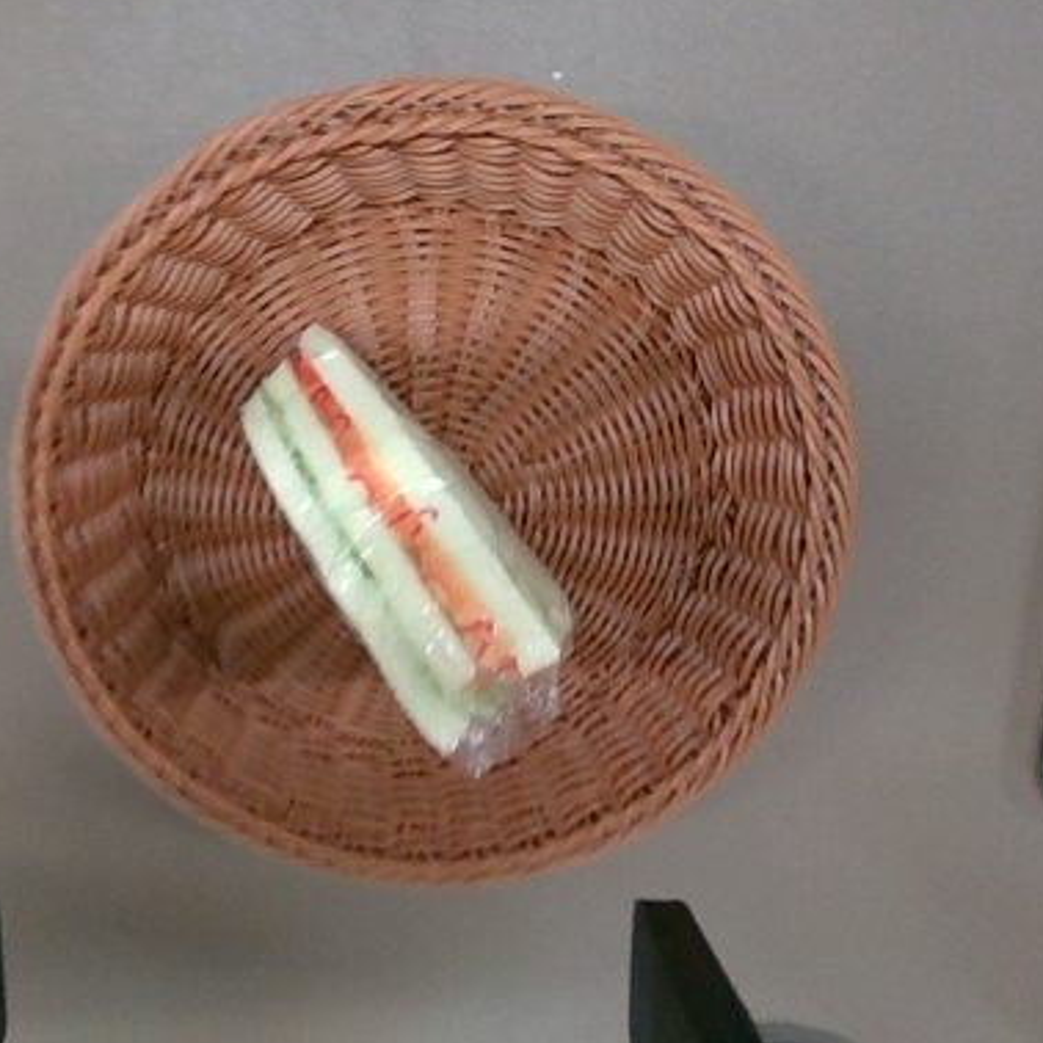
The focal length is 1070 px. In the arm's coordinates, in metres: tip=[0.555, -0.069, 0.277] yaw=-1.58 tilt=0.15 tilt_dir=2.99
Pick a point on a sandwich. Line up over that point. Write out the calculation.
Sandwich: pixel (404, 555)
Spot straight below the gripper: (374, 556)
Gap right in the image ≈ 0.009 m
Gap up in the image ≈ 0.000 m
Image right, in the arm's axes = (cos(yaw), sin(yaw)) = (cos(-1.58), sin(-1.58)) = (-0.009, -1.000)
Image up, in the arm's axes = (-sin(yaw), cos(yaw)) = (1.000, -0.009)
Move = gap right × image right + gap up × image up = 0.009 × (-0.009, -1.000) + 0.000 × (1.000, -0.009) = (0.000, -0.009) m
Target = tip + move = (0.555, -0.069) + (0.000, -0.009) = (0.555, -0.078) m
Distance to move = √(0.000² + (-0.009)²) = 0.009 m
Already lined up (within 0.02 m)? 0.009 < 0.02, so yes
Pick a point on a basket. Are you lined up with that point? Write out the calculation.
Basket: pixel (150, 641)
Spot straight below the gripper: (374, 556)
Gap right in the image ≈ -0.092 m
Gap up in the image ≈ -0.055 m
Image right, in the arm's axes = (cos(yaw), sin(yaw)) = (cos(-1.58), sin(-1.58)) = (-0.009, -1.000)
Image up, in the arm's axes = (-sin(yaw), cos(yaw)) = (1.000, -0.009)
Move = gap right × image right + gap up × image up = -0.092 × (-0.009, -1.000) + (-0.055) × (1.000, -0.009) = (-0.054, 0.092) m
Target = tip + move = (0.555, -0.069) + (-0.054, 0.092) = (0.501, 0.023) m
Distance to move = √((-0.054)² + 0.092²) = 0.107 m
Lined up (within 0.02 m)? 0.107 ≥ 0.02, so no
